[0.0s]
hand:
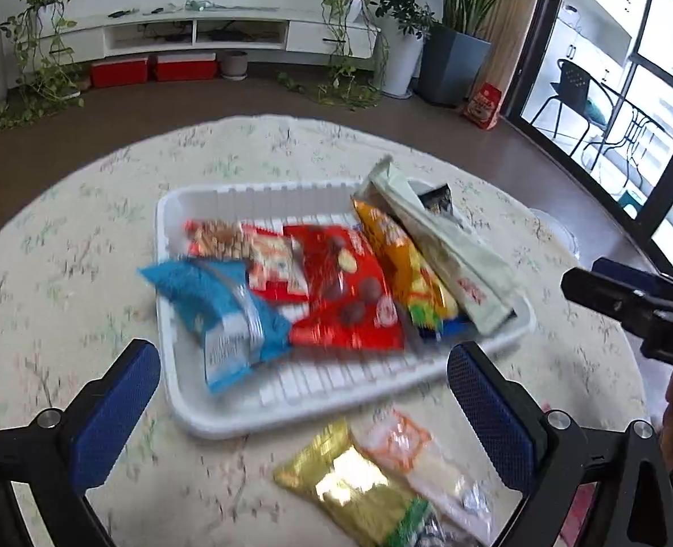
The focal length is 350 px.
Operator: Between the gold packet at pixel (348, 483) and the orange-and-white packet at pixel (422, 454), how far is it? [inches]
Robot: 2.0
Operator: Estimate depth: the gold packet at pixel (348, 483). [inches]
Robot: 6.6
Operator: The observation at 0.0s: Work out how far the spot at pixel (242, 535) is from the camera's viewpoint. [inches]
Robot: 5.9
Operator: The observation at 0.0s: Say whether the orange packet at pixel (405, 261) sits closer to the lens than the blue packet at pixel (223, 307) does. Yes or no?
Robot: No.
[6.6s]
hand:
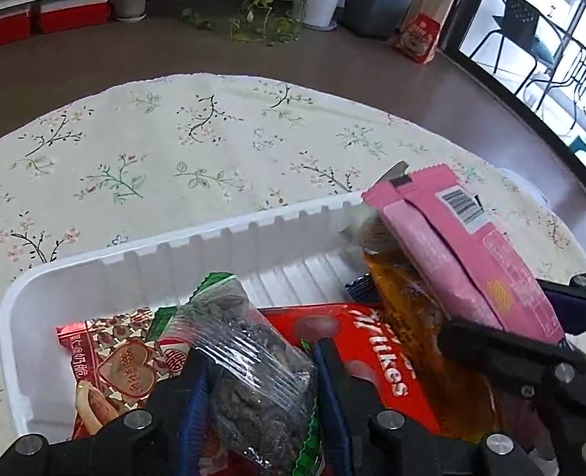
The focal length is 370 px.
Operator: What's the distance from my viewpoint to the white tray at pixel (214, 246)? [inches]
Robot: 6.8
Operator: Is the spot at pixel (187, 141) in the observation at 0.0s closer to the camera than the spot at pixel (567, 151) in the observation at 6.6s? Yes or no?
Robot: Yes.
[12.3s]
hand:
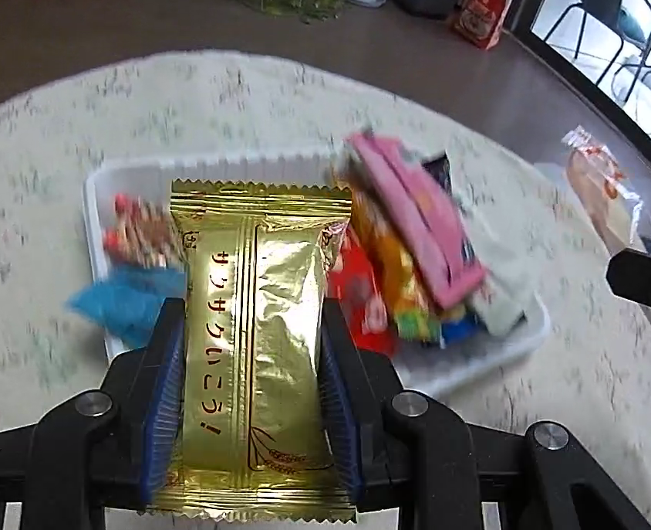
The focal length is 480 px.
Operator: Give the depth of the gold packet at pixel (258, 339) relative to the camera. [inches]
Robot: 4.2
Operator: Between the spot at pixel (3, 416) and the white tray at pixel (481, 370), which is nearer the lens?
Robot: spot at pixel (3, 416)
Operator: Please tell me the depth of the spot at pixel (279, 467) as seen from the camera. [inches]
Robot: 3.9
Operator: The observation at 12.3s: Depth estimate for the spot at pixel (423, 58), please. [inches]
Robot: 71.0
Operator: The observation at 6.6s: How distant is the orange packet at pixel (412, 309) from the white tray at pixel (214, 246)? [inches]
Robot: 3.7
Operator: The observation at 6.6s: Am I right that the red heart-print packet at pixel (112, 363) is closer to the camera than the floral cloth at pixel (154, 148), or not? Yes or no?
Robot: Yes.
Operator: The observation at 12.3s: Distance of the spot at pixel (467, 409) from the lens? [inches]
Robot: 11.2
